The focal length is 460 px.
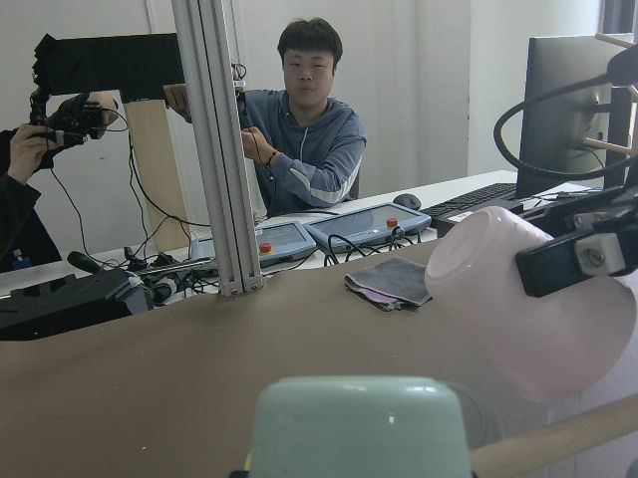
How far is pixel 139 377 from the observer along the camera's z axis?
0.546m

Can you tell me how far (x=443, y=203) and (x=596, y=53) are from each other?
0.539 meters

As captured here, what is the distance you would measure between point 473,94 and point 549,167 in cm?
143.0

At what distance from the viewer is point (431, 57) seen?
7.922 feet

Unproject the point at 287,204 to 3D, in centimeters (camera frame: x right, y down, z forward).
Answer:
(-10.8, -12.6, 156.9)

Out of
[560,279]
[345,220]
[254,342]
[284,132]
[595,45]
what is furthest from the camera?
[284,132]

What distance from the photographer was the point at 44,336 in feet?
2.238

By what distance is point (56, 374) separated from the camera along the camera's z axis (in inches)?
22.35

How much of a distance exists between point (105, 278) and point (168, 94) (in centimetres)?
58.4

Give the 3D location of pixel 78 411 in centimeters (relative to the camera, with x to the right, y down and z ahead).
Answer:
(-25.9, 18.3, 49.7)

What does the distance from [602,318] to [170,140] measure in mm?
1158

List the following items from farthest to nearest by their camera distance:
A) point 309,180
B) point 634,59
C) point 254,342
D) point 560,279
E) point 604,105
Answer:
1. point 309,180
2. point 604,105
3. point 254,342
4. point 634,59
5. point 560,279

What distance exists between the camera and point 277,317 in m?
0.653

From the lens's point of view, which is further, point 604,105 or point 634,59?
point 604,105

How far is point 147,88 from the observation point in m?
1.148

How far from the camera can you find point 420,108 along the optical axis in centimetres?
256.3

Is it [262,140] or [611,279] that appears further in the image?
[262,140]

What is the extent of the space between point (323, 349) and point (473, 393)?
0.183 meters

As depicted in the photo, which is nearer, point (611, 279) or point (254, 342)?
point (611, 279)

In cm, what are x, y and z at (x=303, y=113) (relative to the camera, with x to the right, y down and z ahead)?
(-5.7, -46.1, 165.9)

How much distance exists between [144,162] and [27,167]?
302mm

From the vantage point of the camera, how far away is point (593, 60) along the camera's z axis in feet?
3.305

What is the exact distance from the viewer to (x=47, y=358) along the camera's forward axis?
604mm
